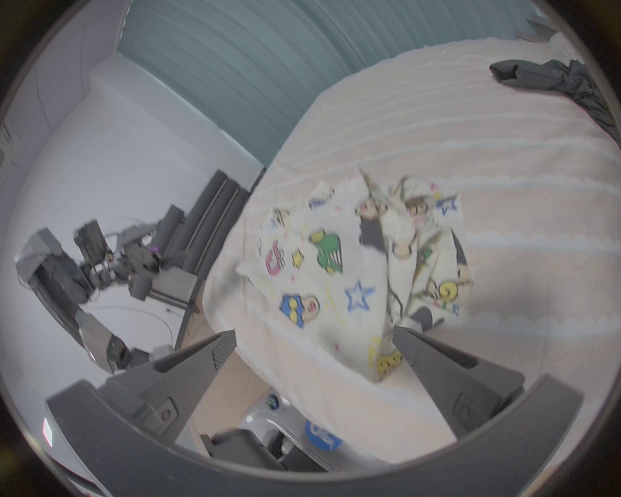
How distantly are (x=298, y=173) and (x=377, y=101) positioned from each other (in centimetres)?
31.6

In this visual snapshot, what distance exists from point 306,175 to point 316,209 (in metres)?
0.24

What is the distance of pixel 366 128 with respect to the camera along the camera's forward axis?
32.3cm

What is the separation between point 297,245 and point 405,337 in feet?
0.51

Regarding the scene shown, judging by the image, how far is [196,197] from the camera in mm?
1644

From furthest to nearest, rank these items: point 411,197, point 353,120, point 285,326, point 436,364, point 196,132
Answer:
point 196,132
point 353,120
point 285,326
point 411,197
point 436,364

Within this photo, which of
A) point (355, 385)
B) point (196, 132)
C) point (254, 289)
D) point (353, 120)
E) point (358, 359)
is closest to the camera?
point (358, 359)

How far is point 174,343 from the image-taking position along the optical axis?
60.26 inches

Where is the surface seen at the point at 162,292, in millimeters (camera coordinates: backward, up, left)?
(-1483, -505, 1697)

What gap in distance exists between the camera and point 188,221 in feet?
4.90

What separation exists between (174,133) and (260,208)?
6.264ft

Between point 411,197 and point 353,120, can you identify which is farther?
point 353,120

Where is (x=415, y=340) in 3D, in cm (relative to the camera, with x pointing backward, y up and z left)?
(-6.6, -4.5, -5.1)

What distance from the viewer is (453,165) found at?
15.9 centimetres

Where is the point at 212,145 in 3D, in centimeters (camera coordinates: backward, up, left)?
(-160.5, 122.6, 116.0)

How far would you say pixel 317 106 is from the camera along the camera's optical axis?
0.74 m

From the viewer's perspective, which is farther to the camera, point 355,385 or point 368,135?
point 368,135

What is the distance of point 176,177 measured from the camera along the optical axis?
1.47 metres

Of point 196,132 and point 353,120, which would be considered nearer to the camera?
point 353,120

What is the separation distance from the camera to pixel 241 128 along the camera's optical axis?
1.62 metres

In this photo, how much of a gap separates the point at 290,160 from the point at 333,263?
19.25 inches

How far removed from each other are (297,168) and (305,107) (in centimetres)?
139.6

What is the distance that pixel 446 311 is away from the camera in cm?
10.3
